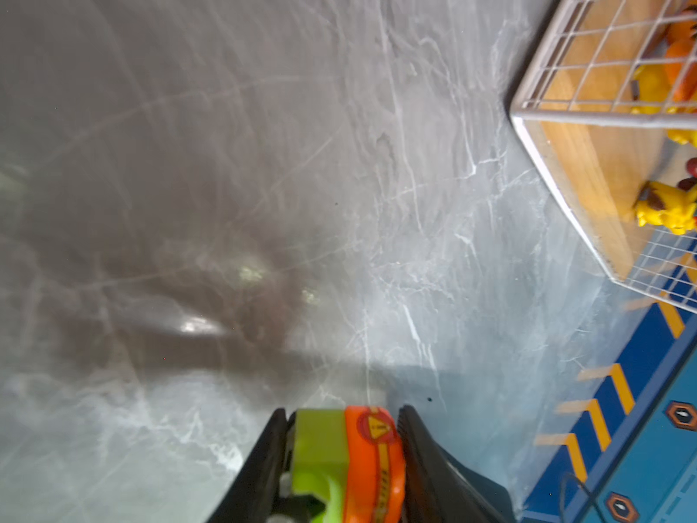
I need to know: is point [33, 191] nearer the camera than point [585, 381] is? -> yes
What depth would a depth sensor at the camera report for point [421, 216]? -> 12.6 centimetres or so.
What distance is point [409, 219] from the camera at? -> About 12.3 centimetres.
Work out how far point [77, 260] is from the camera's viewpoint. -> Point [77, 260] sits about 6.8 centimetres away.
